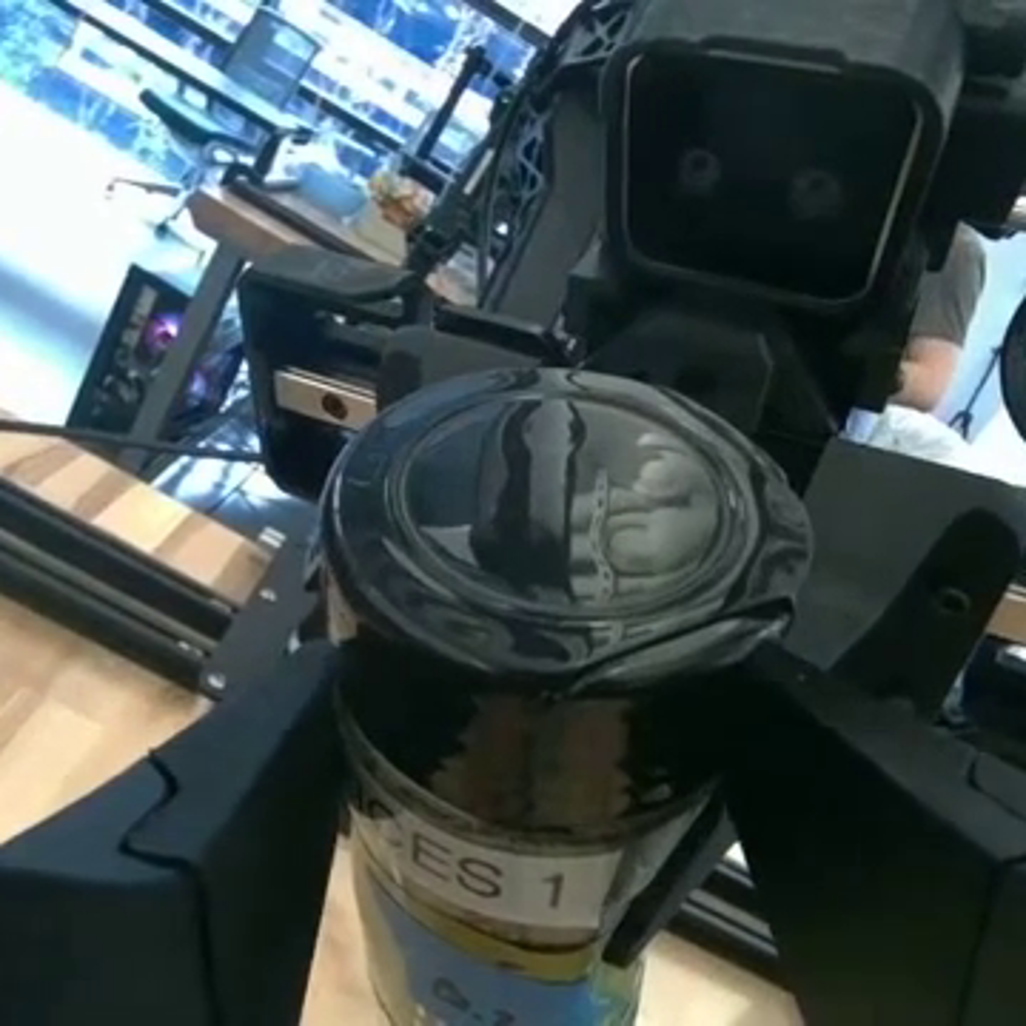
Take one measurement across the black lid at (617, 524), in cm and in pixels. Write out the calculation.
Physical size ≈ 4.4 cm
Edge pixels: (326, 524), (805, 524)
Size in pixels = 805 - 326 = 479 px
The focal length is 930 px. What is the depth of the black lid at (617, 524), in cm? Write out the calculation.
Distance from the camera = focal length * physical size / size in pixels = 930 * 4.4 / 479 = 8.5 cm
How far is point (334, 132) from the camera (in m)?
3.858
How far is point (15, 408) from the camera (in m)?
2.363
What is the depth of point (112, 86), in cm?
383.6
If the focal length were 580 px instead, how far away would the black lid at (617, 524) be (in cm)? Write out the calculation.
Distance from the camera = focal length * physical size / size in pixels = 580 * 4.4 / 479 = 5.3 cm
